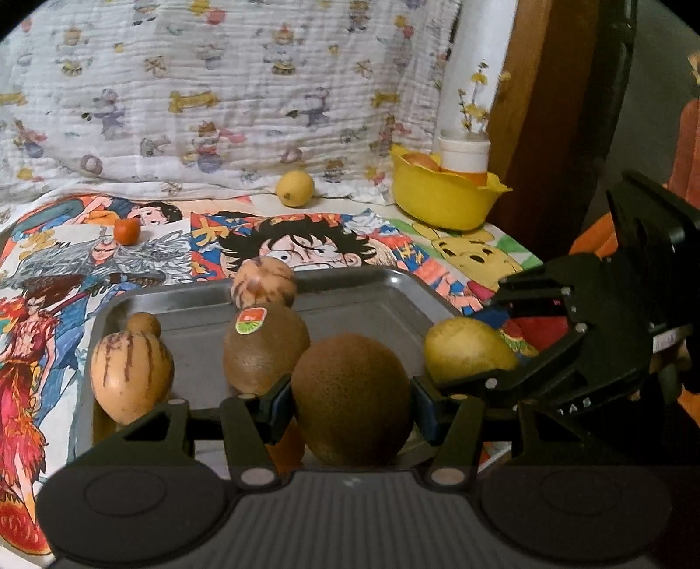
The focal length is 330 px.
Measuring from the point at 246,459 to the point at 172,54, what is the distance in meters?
0.471

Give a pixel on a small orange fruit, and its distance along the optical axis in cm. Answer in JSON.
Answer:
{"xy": [127, 230], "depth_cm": 29.3}

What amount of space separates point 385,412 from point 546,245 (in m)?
0.741

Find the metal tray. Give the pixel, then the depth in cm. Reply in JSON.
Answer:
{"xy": [372, 302], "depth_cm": 30.5}

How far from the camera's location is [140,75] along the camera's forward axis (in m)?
0.274

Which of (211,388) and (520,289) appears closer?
(211,388)

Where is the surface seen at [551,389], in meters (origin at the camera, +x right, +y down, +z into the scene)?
(0.101, 0.044, 0.139)

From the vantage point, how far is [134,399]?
0.443 ft

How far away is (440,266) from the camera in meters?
0.361

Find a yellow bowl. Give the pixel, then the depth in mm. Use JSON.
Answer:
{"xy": [442, 197], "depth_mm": 456}

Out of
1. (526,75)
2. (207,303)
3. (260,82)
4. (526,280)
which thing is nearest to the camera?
(526,280)

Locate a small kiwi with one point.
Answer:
(145, 324)

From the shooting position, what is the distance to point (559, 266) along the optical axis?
0.684 feet

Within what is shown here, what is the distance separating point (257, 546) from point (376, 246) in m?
0.387

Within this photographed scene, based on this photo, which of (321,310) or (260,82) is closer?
(321,310)

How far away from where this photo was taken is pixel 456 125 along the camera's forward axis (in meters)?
0.566

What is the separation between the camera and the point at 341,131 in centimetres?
47.3

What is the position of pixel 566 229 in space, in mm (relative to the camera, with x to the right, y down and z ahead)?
(500, -175, 629)

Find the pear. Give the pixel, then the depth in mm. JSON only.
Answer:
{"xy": [464, 350], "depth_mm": 195}

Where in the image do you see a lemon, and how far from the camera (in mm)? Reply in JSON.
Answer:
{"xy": [295, 187], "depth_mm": 443}

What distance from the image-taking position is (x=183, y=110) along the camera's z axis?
0.338 m

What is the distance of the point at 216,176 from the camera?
16.64 inches

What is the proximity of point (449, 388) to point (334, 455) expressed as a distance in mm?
95
